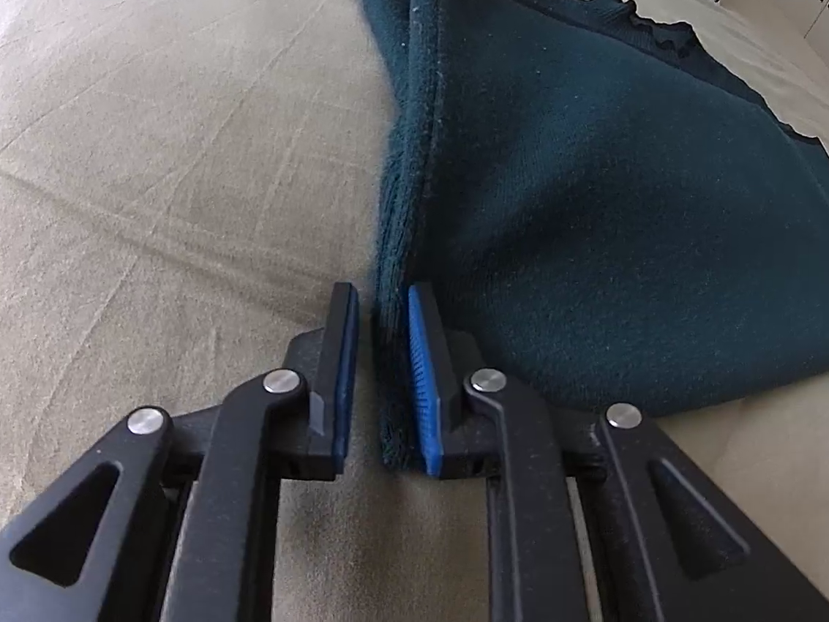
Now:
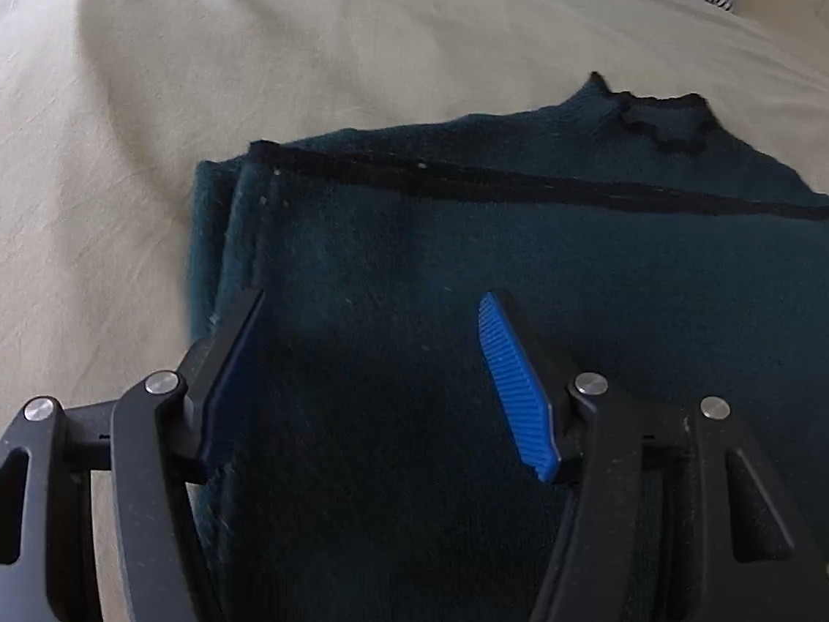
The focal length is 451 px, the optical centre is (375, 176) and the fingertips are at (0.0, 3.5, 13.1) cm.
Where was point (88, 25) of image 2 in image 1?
out of view
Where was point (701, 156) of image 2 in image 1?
[686, 59]
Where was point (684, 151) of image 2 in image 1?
[674, 51]
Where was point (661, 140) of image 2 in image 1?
[657, 40]
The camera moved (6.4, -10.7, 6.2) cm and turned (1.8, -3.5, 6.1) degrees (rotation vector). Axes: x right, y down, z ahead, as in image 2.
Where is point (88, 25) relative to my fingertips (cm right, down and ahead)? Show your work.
Same point in image 1: out of view, so can't triangulate
Depth: about 24.3 cm
Right of the camera: about -19.1 cm
Down from the camera: about -10.1 cm
From the fingertips = (right, down, depth) - fingertips = (-19.1, -10.1, 24.3) - (0.0, 3.5, 13.1) = (-19.1, -13.6, 11.2) cm
If I closed now, would that point be between the fingertips? no
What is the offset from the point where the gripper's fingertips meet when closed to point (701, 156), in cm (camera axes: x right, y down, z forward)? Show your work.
Same point in image 1: (686, 59)
Lens distortion: too large to triangulate
Depth: about 23.3 cm
Right of the camera: about 20.9 cm
Down from the camera: about -1.2 cm
From the fingertips = (right, down, depth) - fingertips = (20.9, -1.2, 23.3) - (0.0, 3.5, 13.1) = (20.9, -4.7, 10.2) cm
If I closed now, would that point be between the fingertips? no
